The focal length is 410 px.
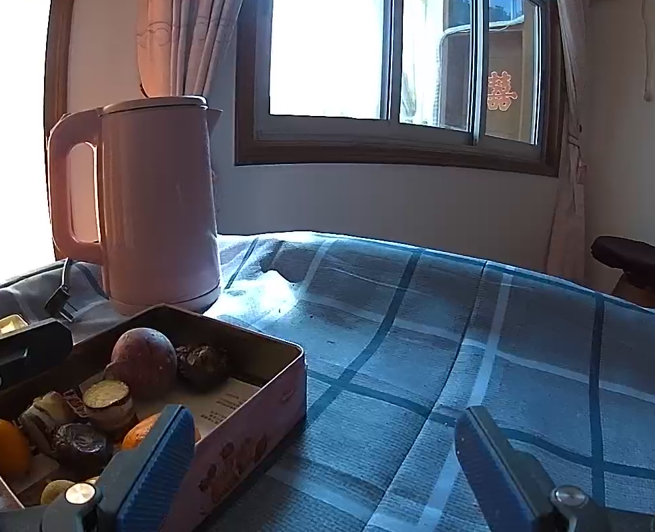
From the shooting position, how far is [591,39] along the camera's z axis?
184.4cm

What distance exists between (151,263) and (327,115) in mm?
1065

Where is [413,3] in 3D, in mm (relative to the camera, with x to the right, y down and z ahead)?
(346, -1079, 1394)

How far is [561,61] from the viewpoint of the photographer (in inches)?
71.16

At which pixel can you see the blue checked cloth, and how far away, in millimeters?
(451, 376), 315 millimeters

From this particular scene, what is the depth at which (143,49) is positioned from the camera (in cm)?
88.0

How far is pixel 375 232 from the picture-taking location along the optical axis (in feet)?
4.907

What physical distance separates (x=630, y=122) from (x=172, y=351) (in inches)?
101.66

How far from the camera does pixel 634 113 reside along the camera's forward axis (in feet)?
5.777

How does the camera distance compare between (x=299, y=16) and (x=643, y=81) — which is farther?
(x=643, y=81)

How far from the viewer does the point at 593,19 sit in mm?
1788

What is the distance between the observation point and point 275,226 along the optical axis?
1273mm

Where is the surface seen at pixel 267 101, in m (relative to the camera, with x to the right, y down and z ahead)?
(-0.183, -0.510, 1.181)

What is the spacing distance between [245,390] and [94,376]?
0.120m

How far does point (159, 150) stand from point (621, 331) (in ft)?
1.591

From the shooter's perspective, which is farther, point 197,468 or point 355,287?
point 355,287

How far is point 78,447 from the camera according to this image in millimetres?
183
